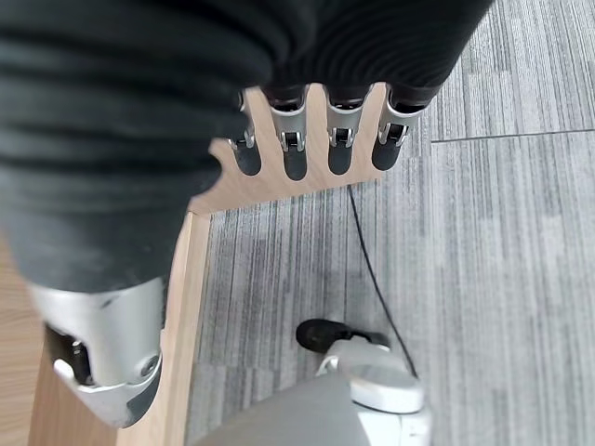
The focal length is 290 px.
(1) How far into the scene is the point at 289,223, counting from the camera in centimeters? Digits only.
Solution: 64.3
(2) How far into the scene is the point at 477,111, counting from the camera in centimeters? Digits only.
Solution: 58.5
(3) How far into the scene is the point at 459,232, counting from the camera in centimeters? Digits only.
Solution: 55.5
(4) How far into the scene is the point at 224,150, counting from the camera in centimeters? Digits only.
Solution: 42.5
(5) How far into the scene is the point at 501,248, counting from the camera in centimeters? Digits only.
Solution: 53.4
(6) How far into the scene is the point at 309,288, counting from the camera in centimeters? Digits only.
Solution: 60.2
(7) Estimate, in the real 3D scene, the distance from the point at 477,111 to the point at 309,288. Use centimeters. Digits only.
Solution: 49.1
